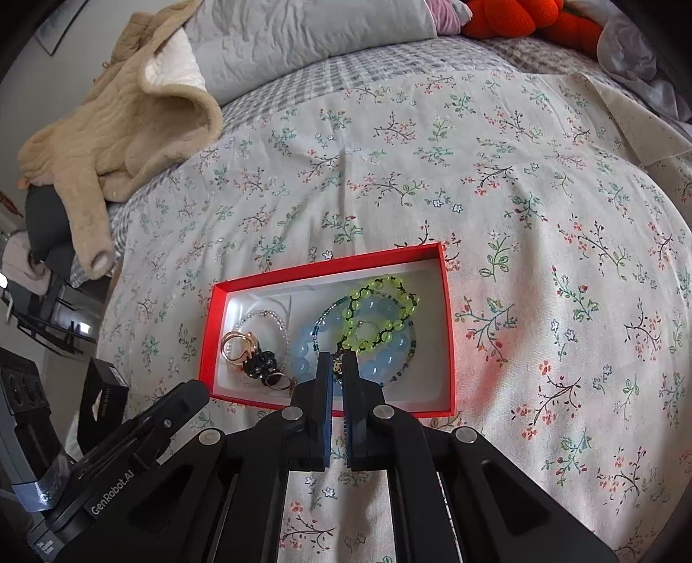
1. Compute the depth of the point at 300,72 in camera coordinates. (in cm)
I'd say 46.2 cm.
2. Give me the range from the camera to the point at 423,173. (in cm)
24.2 cm or so.
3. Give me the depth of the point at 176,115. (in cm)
Roughly 49.0 cm from the viewpoint.
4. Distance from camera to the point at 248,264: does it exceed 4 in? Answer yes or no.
Yes
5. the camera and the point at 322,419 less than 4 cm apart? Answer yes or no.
No
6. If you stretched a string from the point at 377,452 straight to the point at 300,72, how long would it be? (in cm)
Approximately 69.6 cm.
